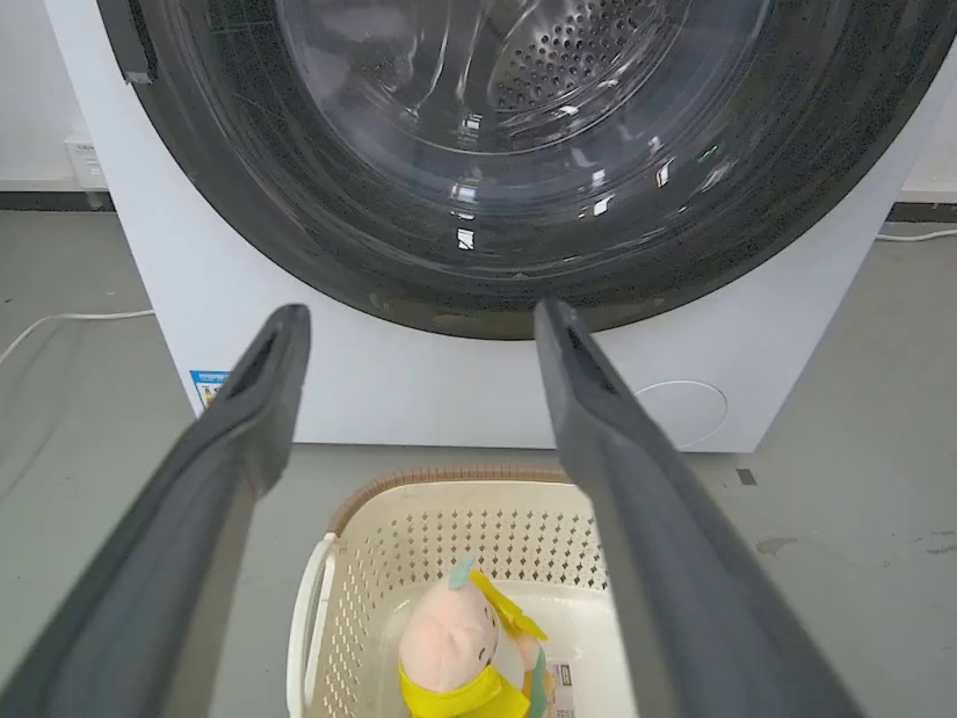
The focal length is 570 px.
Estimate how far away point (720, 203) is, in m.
0.38
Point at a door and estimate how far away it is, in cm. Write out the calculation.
Location: (258, 174)
Edges: (146, 111), (913, 111)
Size in the image = 913 - 146 = 767 px
Real size ≈ 47.4 cm
Depth = focal length · real size / size in the image = 570 · 47.4 / 767 = 35.2 cm
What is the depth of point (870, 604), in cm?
50.8
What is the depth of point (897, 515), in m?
0.58
